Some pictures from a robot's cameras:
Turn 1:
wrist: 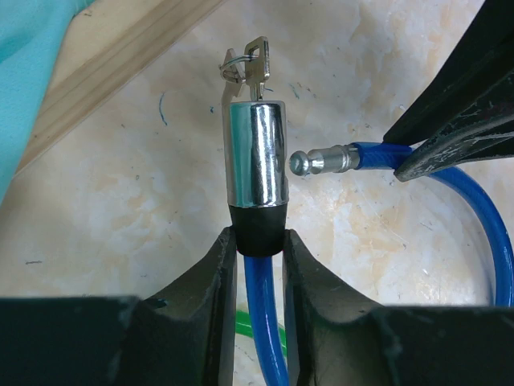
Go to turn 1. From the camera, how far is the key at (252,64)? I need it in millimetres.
The key at (252,64) sits about 135 millimeters away.
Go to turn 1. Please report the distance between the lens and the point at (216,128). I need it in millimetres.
It's 201 millimeters away.
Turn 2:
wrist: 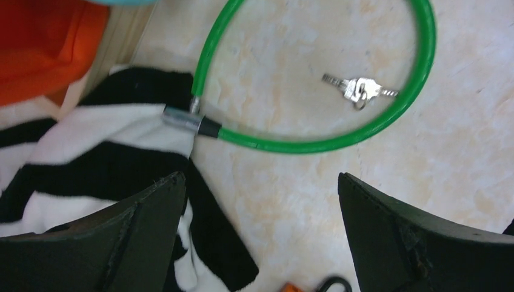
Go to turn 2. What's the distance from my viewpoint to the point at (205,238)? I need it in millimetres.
The point at (205,238) sits about 288 millimeters away.
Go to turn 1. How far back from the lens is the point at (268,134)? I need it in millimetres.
Approximately 128 millimeters.
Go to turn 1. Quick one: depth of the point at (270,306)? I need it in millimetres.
Around 146 millimeters.
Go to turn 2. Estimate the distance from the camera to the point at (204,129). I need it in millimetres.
Around 263 millimeters.
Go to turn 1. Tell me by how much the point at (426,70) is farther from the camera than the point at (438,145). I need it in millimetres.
Depth difference is 103 millimeters.
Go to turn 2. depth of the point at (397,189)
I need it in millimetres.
It's 258 millimeters away.
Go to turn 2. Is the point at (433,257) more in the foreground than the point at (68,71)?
yes
